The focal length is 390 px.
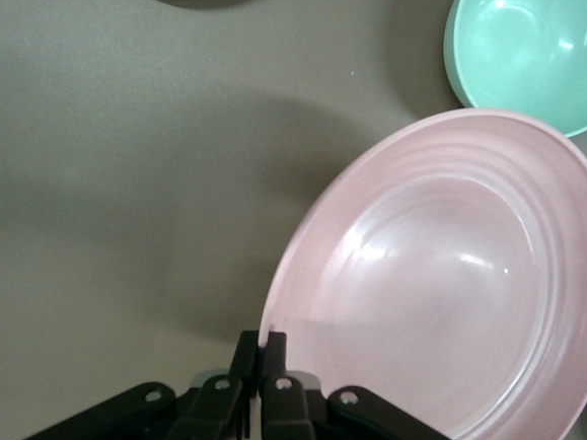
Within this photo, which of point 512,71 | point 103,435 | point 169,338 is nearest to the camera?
point 103,435

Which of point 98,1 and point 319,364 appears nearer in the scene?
point 319,364

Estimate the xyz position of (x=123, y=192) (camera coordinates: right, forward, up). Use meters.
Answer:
(-0.131, 0.299, 0.021)

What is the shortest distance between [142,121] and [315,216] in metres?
0.197

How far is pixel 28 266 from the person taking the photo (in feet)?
1.006

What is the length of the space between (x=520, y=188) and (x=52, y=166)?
1.004ft

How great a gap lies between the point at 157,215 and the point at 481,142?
0.769 feet

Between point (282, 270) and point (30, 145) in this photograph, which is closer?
point (282, 270)

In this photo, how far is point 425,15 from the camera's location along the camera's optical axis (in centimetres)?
28.5

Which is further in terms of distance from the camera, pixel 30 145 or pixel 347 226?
pixel 30 145

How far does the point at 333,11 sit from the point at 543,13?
148 millimetres

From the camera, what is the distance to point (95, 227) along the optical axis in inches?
11.96

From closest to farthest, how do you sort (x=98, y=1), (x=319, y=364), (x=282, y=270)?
(x=282, y=270)
(x=319, y=364)
(x=98, y=1)

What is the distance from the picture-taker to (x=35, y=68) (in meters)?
0.272

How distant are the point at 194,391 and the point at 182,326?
222 millimetres

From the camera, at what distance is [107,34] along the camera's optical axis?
0.271m

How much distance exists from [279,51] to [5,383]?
1.169ft

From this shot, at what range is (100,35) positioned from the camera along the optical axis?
0.889 feet

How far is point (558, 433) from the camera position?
7.42 inches

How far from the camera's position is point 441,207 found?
173 mm

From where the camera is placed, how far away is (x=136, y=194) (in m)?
0.300

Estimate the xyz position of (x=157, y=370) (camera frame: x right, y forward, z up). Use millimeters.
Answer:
(-118, 339, -131)

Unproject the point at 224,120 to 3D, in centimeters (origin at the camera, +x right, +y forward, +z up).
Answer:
(-5.1, 29.2, 7.4)
